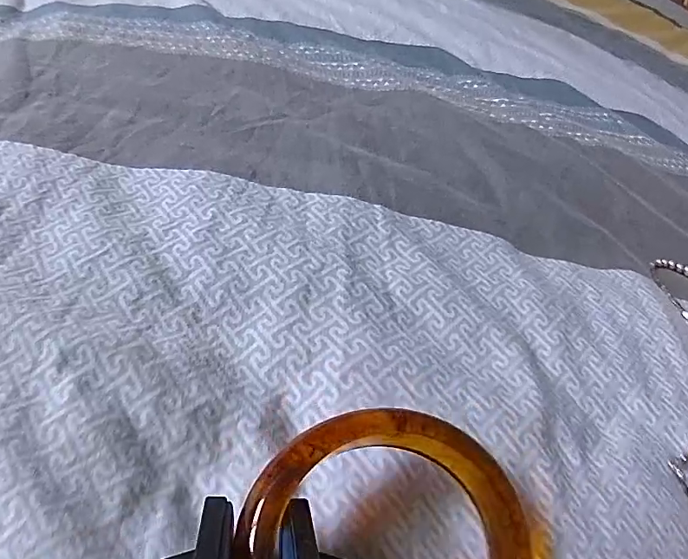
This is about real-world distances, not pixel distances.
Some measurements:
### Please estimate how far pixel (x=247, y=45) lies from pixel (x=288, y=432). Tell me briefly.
Pixel (x=247, y=45) and pixel (x=288, y=432) are 0.306 m apart.

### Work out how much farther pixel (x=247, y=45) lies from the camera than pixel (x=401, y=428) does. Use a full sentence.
The distance from the camera to pixel (x=247, y=45) exceeds that to pixel (x=401, y=428) by 0.231 m.

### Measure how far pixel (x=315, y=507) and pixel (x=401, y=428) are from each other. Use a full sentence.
The direct distance between pixel (x=315, y=507) and pixel (x=401, y=428) works out to 0.031 m.

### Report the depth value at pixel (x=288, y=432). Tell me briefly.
The distance from the camera to pixel (x=288, y=432) is 0.140 m.

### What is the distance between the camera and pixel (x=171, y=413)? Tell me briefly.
Along the camera's viewing axis, pixel (x=171, y=413) is 0.133 m out.

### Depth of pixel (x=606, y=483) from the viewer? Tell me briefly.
The range from the camera to pixel (x=606, y=483) is 0.153 m.

